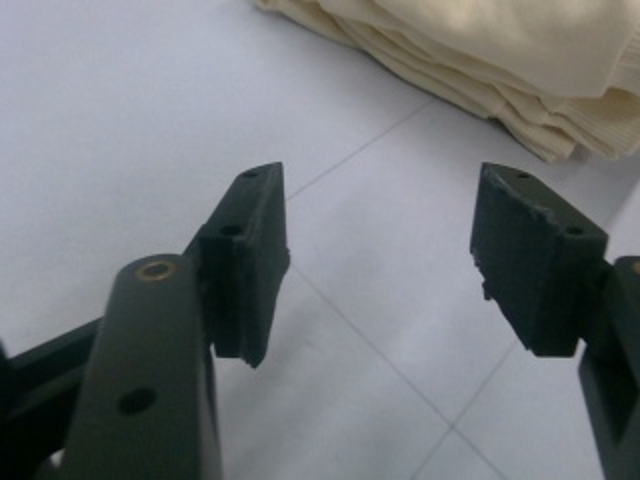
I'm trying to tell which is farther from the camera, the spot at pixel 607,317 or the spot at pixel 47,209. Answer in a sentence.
Given the spot at pixel 607,317 and the spot at pixel 47,209, the farther one from the lens is the spot at pixel 47,209.
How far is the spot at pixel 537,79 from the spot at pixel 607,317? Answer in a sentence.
The spot at pixel 537,79 and the spot at pixel 607,317 are 4.8 inches apart.
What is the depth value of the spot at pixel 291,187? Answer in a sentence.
The distance between the lens and the spot at pixel 291,187 is 6.6 inches.
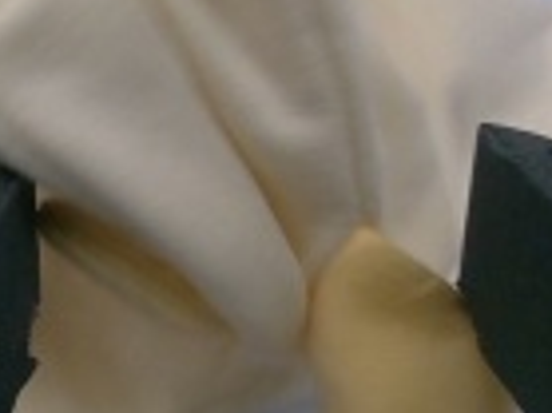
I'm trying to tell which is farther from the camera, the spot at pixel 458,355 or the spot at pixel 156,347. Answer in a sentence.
Given the spot at pixel 458,355 and the spot at pixel 156,347, the farther one from the lens is the spot at pixel 156,347.
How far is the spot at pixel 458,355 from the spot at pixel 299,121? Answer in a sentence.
The spot at pixel 458,355 and the spot at pixel 299,121 are 1.3 inches apart.
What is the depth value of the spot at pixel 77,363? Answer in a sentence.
The distance between the lens and the spot at pixel 77,363 is 5.4 inches.
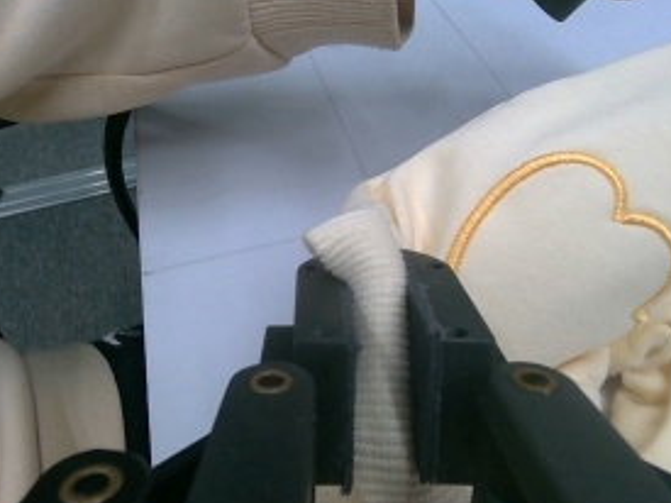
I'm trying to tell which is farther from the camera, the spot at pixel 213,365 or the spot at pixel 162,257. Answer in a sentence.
Given the spot at pixel 213,365 and the spot at pixel 162,257, the farther one from the lens is the spot at pixel 162,257.
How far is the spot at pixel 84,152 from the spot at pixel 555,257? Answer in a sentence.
The spot at pixel 84,152 and the spot at pixel 555,257 are 50.2 inches apart.
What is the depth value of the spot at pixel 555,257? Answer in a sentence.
The distance between the lens and the spot at pixel 555,257 is 5.0 inches.
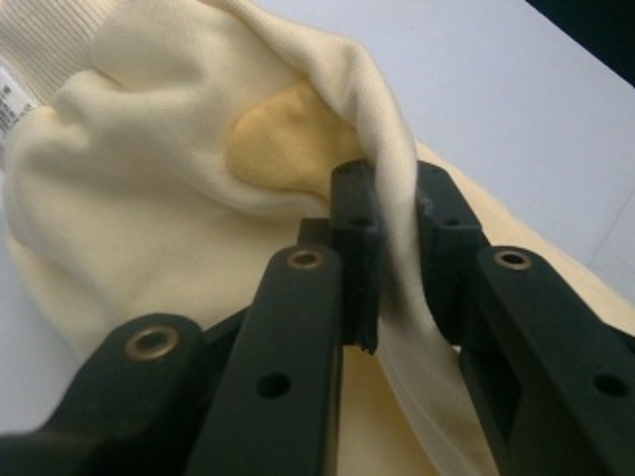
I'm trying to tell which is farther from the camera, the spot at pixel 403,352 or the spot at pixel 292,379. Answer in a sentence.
Given the spot at pixel 403,352 and the spot at pixel 292,379, the farther one from the lens is the spot at pixel 403,352.
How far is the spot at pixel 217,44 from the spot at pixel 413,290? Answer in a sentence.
The spot at pixel 217,44 and the spot at pixel 413,290 are 3.3 inches apart.
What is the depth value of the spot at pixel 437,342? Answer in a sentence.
The distance between the lens and the spot at pixel 437,342 is 3.6 inches.
